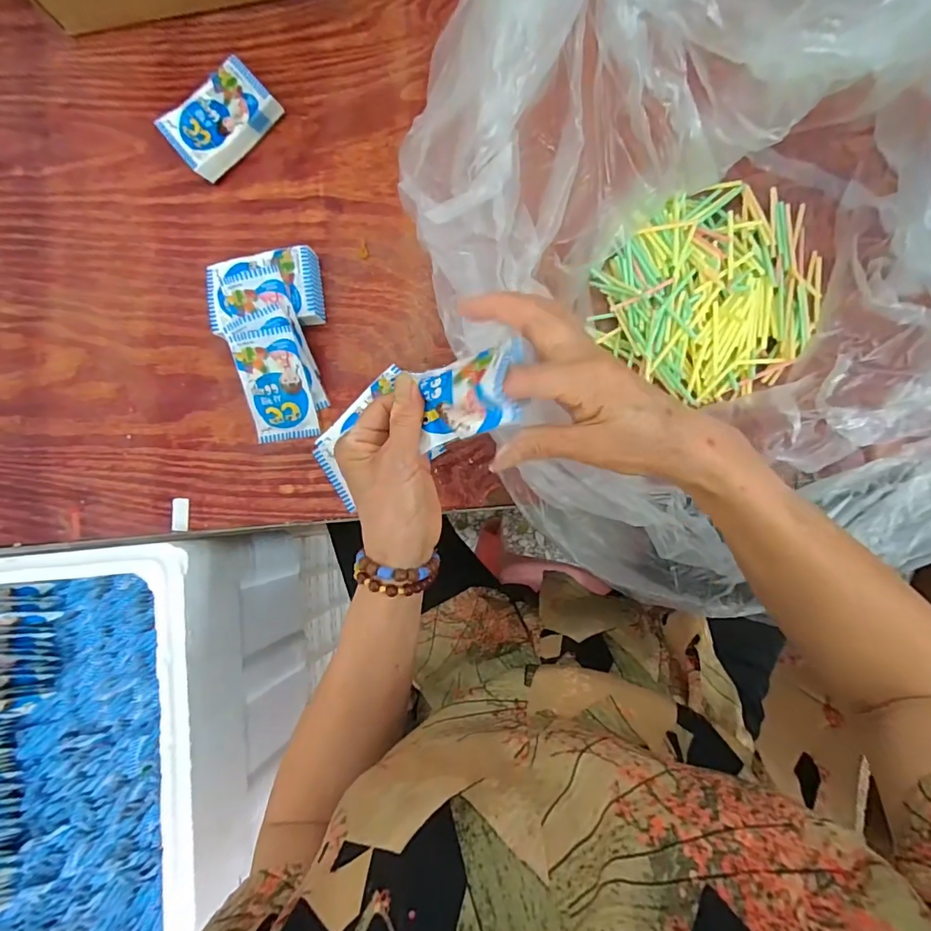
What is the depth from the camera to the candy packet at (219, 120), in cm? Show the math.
Edges: (181, 158), (264, 85)
Actual size across the view ≈ 11.3 cm
Size in the image = √((264 - 181)² + (158 - 85)²) = 111 px
Focal length ≈ 480 px
Depth = focal length · actual size / size in the image = 480 · 11.3 / 111 = 48.9 cm
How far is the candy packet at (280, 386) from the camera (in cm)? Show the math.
Edges: (263, 332), (297, 439)
Actual size across the view ≈ 10.7 cm
Size in the image = √((297 - 263)² + (439 - 332)²) = 112 px
Depth = focal length · actual size / size in the image = 480 · 10.7 / 112 = 45.9 cm
